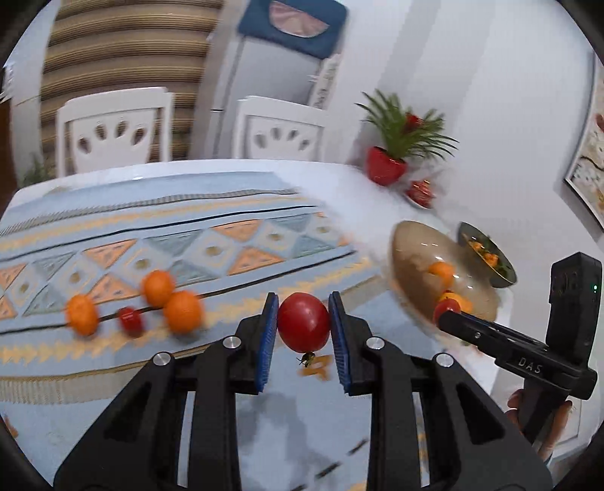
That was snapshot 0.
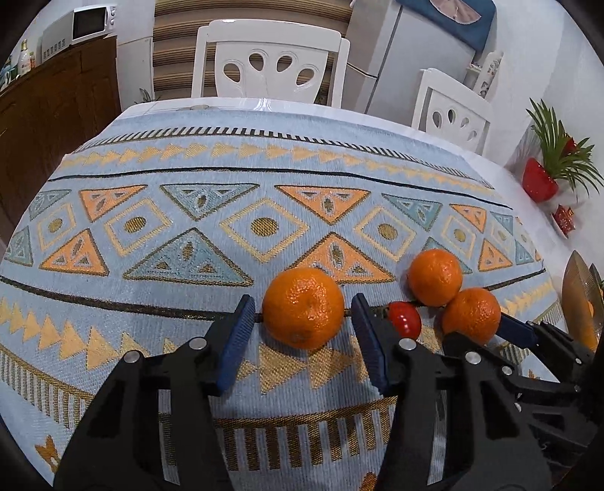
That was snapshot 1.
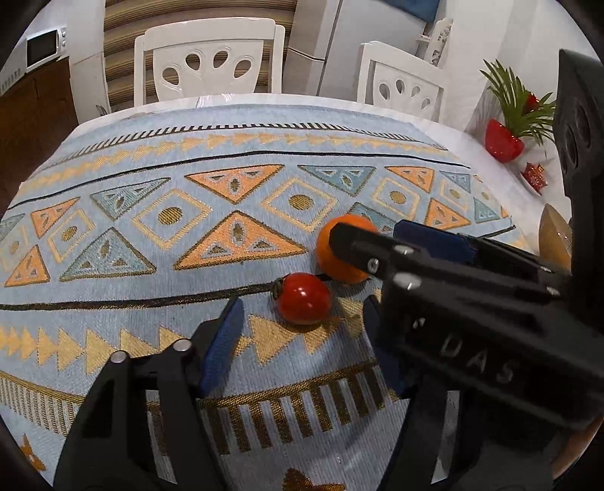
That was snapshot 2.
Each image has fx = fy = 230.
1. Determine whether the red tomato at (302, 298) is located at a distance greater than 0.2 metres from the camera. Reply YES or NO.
NO.
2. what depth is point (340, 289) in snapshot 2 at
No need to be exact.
Maybe 0.14 metres.
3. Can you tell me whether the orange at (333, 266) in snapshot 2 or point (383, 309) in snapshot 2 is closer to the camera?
Point (383, 309) in snapshot 2 is nearer.
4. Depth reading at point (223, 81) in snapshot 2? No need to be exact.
Maybe 0.43 metres.
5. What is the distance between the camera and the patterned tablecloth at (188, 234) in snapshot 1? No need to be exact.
Maybe 0.15 metres.
